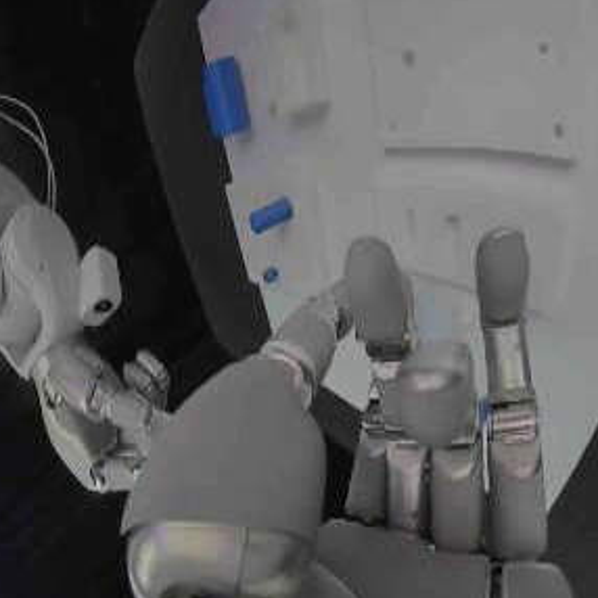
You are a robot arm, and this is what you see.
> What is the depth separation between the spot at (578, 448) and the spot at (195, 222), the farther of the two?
355 mm.
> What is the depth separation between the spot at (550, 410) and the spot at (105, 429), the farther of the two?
74 mm.
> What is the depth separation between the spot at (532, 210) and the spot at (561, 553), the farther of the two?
28 mm.
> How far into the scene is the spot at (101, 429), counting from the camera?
193 mm.
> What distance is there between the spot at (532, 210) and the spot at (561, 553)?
246 mm.
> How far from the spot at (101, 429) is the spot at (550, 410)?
332 mm.
